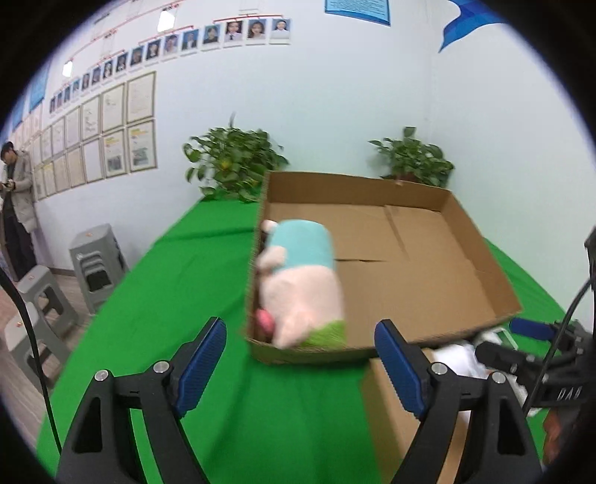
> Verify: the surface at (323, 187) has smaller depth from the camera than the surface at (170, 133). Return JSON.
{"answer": true}
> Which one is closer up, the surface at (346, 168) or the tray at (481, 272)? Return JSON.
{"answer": "tray at (481, 272)"}
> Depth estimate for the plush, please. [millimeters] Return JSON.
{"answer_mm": 235}
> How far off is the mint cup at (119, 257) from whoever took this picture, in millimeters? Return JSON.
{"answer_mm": null}
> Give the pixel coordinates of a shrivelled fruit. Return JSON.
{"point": null}
